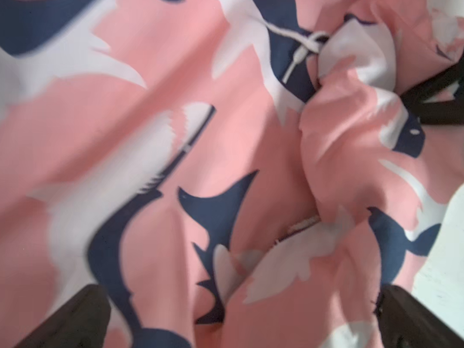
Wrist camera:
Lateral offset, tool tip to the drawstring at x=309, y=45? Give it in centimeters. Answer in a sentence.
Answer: Seen from the wrist camera, the drawstring at x=309, y=45 is offset from the fingertips by 4.4 cm to the right.
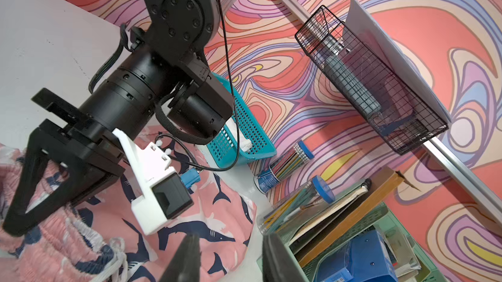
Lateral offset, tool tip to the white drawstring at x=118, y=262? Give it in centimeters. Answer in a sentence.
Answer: Seen from the wrist camera, the white drawstring at x=118, y=262 is offset from the fingertips by 11.0 cm to the left.
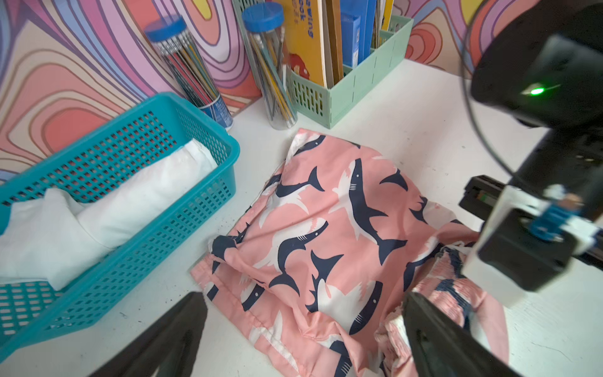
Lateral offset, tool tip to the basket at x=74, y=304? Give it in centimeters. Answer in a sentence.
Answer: Seen from the wrist camera, the basket at x=74, y=304 is offset from the fingertips by 26.6 cm to the left.
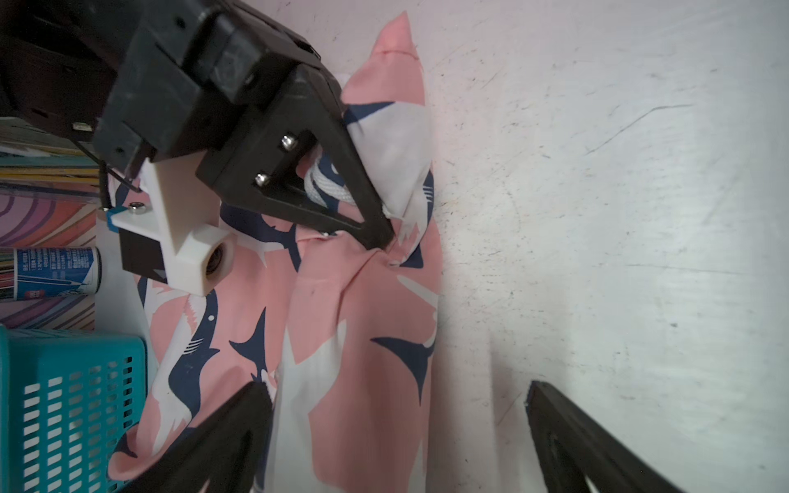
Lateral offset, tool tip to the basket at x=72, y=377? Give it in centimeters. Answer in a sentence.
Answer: Seen from the wrist camera, the basket at x=72, y=377 is offset from the fingertips by 31.1 cm to the left.
